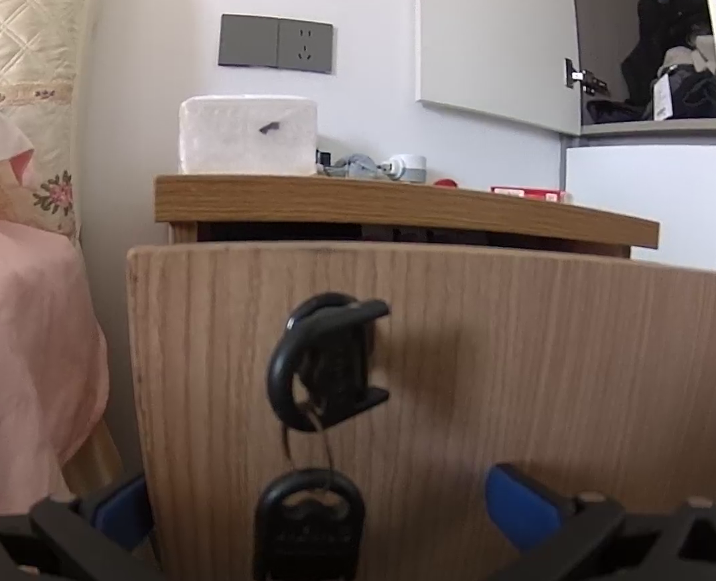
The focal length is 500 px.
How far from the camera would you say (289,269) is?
107 millimetres

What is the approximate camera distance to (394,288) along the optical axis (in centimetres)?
11.2

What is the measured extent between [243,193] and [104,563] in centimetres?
22.1

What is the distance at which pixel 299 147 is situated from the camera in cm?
31.9

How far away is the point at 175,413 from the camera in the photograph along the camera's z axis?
10.6 cm

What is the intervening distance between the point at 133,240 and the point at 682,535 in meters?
0.71

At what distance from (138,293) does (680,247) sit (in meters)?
0.79

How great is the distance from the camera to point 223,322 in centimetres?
10.6

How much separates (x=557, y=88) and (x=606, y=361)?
87.3cm

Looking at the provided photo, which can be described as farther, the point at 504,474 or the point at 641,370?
the point at 641,370

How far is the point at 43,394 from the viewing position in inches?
11.26

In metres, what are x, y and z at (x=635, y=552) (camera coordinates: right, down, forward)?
(0.056, 0.050, 0.077)

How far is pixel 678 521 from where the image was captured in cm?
7.6

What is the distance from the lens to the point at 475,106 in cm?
79.6

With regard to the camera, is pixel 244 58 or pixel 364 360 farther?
pixel 244 58

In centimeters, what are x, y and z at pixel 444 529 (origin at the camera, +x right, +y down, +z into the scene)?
(2.5, 6.6, 12.5)

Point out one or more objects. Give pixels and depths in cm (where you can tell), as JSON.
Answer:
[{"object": "lock", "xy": [329, 362], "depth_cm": 10.2}, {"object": "drawer", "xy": [463, 375], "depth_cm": 12.1}, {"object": "key", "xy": [307, 525]}, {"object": "nightstand", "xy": [404, 207], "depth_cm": 29.5}]

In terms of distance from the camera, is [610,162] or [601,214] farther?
[610,162]
